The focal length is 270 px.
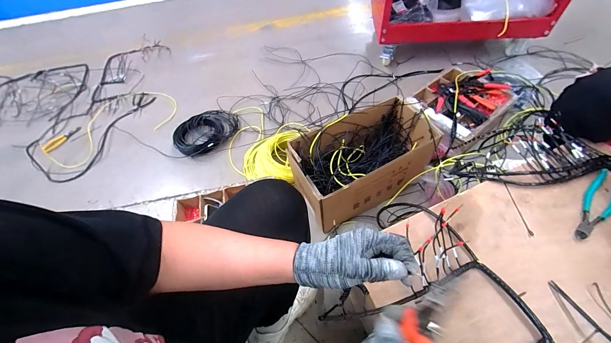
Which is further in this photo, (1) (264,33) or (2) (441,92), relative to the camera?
(1) (264,33)

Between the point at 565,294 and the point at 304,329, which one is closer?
the point at 565,294

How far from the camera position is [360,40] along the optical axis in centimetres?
148.2

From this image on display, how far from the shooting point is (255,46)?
57.59 inches

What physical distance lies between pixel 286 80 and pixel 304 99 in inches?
6.52

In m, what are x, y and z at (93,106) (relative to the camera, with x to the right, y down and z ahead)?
(-0.992, -0.307, 1.256)

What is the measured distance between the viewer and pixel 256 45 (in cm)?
146.2

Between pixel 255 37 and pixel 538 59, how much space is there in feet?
4.507

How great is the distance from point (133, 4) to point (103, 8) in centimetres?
19.2

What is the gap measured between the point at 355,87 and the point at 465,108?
0.459 meters

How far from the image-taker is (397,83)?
1.234 metres

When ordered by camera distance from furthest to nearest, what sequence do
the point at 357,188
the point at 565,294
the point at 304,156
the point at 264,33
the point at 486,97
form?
1. the point at 264,33
2. the point at 486,97
3. the point at 304,156
4. the point at 357,188
5. the point at 565,294

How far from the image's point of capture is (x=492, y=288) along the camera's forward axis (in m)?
0.477

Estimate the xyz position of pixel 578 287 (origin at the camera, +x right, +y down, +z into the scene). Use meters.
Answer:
(0.475, 0.203, 0.467)

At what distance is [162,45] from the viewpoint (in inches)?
56.97

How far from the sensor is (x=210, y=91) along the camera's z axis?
1.372 meters

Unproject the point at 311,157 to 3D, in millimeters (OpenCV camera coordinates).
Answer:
(17, -41, 781)

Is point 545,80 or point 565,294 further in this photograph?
point 545,80

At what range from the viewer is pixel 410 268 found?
294mm

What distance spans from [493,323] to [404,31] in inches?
43.73

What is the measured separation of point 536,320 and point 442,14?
1257 mm

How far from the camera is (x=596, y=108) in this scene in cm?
59.8

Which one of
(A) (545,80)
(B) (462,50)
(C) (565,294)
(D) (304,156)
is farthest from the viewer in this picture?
(B) (462,50)
